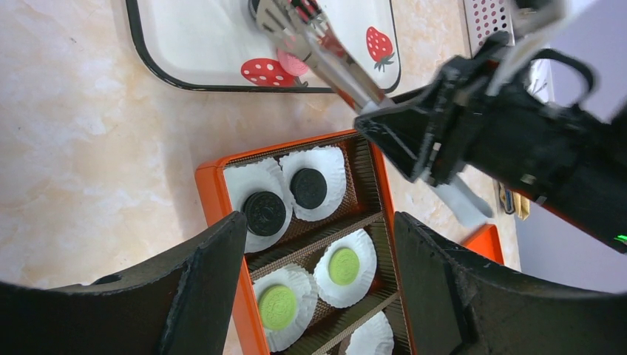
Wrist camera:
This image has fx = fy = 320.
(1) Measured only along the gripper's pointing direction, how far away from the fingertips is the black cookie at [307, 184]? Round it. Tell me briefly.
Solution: 0.15 m.
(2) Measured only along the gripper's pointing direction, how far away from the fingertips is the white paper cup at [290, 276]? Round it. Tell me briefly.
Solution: 0.06 m.
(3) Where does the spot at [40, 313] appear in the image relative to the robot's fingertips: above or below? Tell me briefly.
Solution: In the image, the spot at [40, 313] is below the robot's fingertips.
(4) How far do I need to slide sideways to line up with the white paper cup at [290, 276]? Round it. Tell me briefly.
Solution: Best guess: 0.03 m left.
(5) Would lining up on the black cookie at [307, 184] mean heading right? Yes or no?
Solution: no
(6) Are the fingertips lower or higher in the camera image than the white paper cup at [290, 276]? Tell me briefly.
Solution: The fingertips are higher in the camera image.
